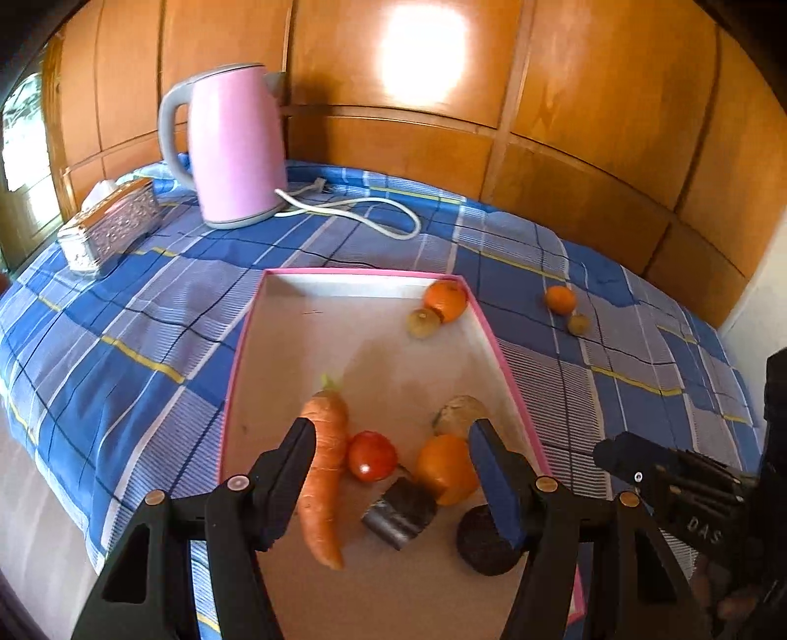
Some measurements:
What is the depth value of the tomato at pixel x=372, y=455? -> approx. 15.9 cm
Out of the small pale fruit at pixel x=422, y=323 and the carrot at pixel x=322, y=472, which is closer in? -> the carrot
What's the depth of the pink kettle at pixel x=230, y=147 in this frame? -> approx. 29.2 cm
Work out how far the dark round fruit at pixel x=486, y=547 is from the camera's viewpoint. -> approx. 12.7 cm
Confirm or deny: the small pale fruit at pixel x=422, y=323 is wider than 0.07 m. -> no
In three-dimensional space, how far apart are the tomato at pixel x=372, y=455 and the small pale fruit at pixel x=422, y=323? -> approx. 12.2 cm
